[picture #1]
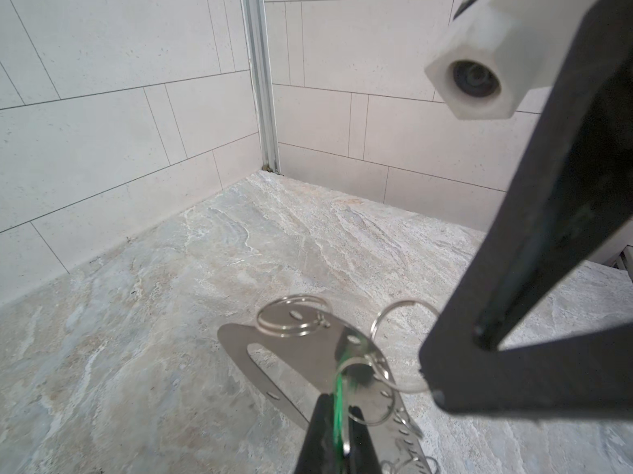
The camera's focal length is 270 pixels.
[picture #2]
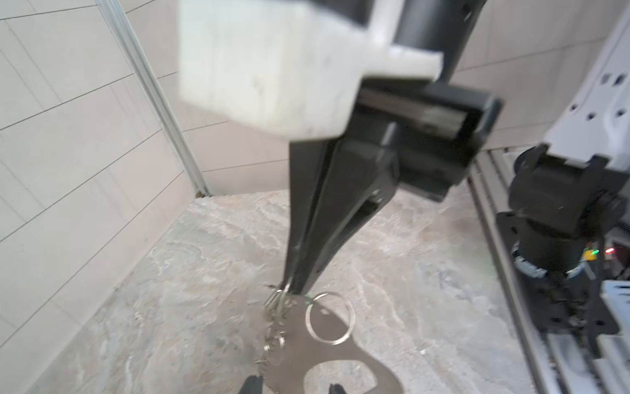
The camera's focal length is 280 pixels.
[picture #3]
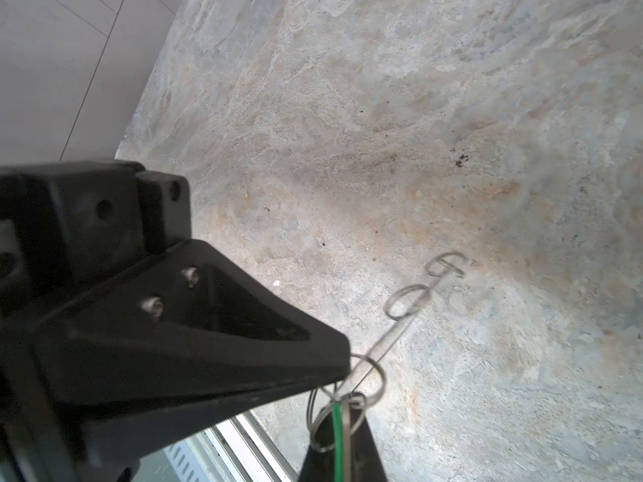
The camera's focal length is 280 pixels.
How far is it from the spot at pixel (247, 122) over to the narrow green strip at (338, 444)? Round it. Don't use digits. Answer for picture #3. Thirty-eight centimetres
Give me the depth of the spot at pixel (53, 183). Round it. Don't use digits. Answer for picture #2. Fifty centimetres
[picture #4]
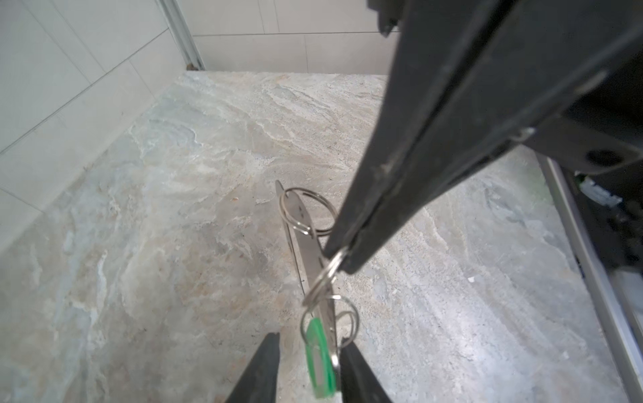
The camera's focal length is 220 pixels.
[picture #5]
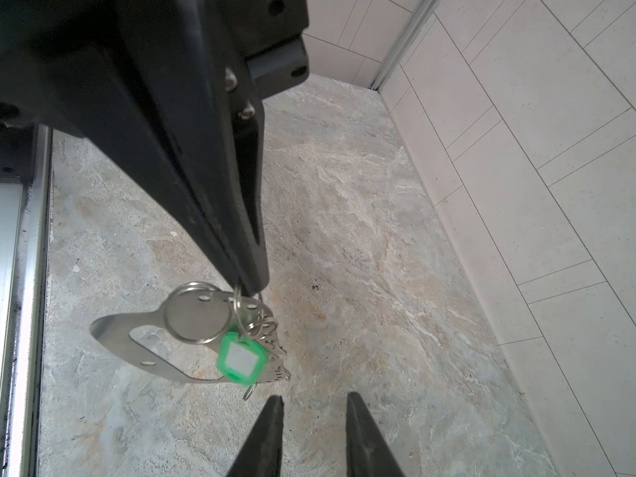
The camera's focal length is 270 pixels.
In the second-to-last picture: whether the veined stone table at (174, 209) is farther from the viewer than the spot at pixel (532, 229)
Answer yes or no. Yes
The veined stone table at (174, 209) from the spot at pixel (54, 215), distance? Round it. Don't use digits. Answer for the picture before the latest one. Twenty centimetres
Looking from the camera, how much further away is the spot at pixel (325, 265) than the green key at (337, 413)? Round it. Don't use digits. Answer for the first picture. Thirty-three centimetres
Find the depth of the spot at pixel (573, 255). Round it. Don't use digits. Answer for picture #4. Twenty-four centimetres
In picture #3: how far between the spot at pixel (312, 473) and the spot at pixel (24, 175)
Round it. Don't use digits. Ten centimetres
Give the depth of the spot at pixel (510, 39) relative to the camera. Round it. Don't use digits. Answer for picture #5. Fifty-seven centimetres
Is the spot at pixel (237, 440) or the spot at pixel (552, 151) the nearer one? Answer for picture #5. The spot at pixel (237, 440)
